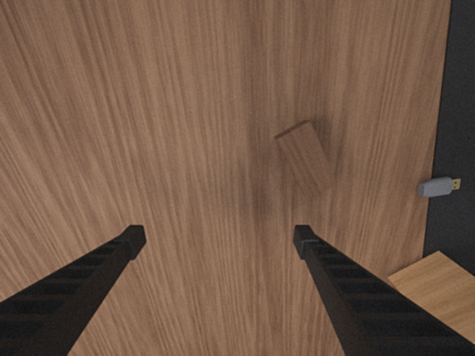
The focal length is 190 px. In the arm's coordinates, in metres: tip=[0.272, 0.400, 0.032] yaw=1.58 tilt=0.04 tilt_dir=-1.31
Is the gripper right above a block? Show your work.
Block: at (441, 291)
Where the gripper would land: (226, 201)
Error right in the image ≈ 0.160 m
Error up in the image ≈ -0.056 m
Image right, in the arm's axes = (cos(yaw), sin(yaw)) = (cos(1.58), sin(1.58)) = (-0.009, 1.000)
Image up, in the arm's axes = (-sin(yaw), cos(yaw)) = (-1.000, -0.009)
Move = error right * image right + error up * image up = 0.160 * (-0.009, 1.000) + (-0.056) * (-1.000, -0.009) = (0.055, 0.161) m
Goal = tip + move = (0.272, 0.400) + (0.055, 0.161) = (0.327, 0.561) m
Distance to move = sqrt(0.055^2 + 0.161^2) = 0.170 m
Lined up (within 0.02 m)? 0.170 >= 0.02, so no
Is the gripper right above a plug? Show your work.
Plug: at (438, 186)
Where the gripper would land: (226, 201)
Error right in the image ≈ 0.149 m
Error up in the image ≈ 0.019 m
Image right, in the arm's axes = (cos(yaw), sin(yaw)) = (cos(1.58), sin(1.58)) = (-0.009, 1.000)
Image up, in the arm's axes = (-sin(yaw), cos(yaw)) = (-1.000, -0.009)
Move = error right * image right + error up * image up = 0.149 * (-0.009, 1.000) + 0.019 * (-1.000, -0.009) = (-0.020, 0.149) m
Goal = tip + move = (0.272, 0.400) + (-0.020, 0.149) = (0.252, 0.549) m
Distance to move = sqrt((-0.020)^2 + 0.149^2) = 0.150 m
Lined up (within 0.02 m)? 0.150 >= 0.02, so no
